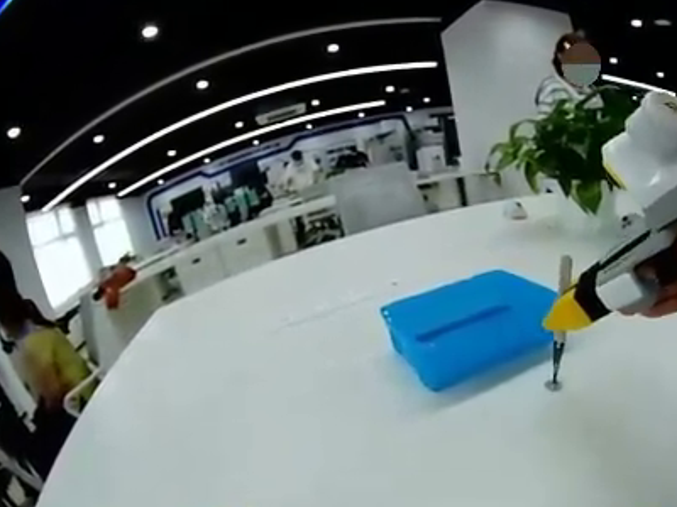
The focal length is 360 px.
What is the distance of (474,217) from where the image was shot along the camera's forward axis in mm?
1012

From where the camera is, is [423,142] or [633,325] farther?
[423,142]

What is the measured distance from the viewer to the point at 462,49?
2.93 m

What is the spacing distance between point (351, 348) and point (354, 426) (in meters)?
0.15

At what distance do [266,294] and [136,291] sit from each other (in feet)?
9.05

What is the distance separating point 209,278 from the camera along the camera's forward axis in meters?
2.69

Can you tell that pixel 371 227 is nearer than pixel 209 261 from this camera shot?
Yes

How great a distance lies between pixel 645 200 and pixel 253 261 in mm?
2704

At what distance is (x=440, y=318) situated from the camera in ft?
1.34

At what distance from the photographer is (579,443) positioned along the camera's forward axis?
18.8 centimetres

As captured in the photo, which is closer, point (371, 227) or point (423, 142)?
point (371, 227)

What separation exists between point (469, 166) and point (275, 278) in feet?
9.79

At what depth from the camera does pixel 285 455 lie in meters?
0.29

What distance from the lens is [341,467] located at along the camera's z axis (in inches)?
9.92

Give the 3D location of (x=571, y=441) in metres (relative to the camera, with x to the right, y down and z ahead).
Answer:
(0.168, 0.135, 0.193)

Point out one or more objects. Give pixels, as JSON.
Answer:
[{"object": "tweezers", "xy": [557, 350]}]

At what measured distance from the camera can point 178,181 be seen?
18.177 feet

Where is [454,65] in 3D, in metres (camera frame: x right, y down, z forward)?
(0.983, -1.977, 3.147)
